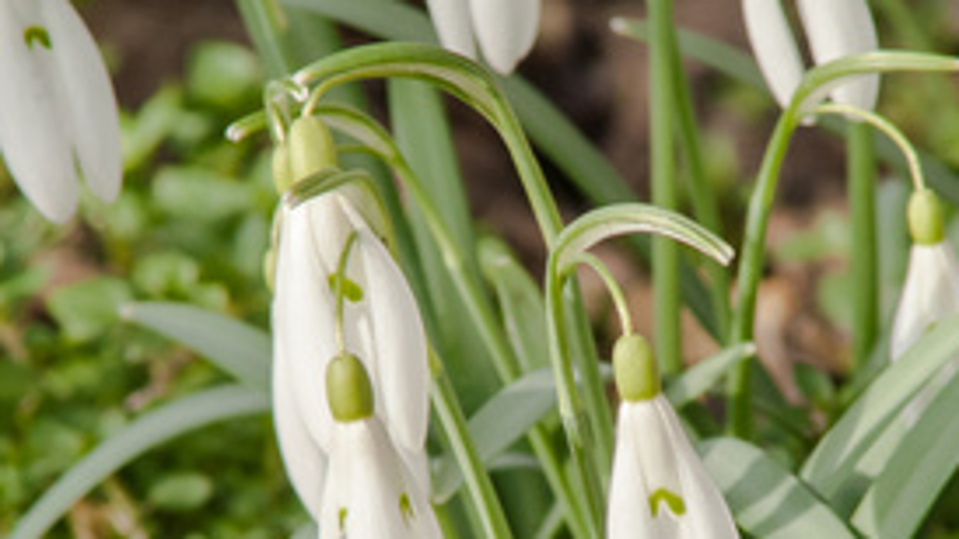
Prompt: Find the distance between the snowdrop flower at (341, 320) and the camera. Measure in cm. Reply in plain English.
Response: Estimated at 23.4 cm.

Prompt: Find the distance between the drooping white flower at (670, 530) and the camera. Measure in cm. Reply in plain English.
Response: Estimated at 23.6 cm.

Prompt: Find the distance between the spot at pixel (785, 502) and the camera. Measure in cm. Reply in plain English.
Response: Estimated at 26.6 cm.

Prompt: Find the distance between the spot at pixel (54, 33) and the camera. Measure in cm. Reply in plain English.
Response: Estimated at 25.3 cm.

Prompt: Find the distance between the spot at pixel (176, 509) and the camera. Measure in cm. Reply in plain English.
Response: Estimated at 39.7 cm.

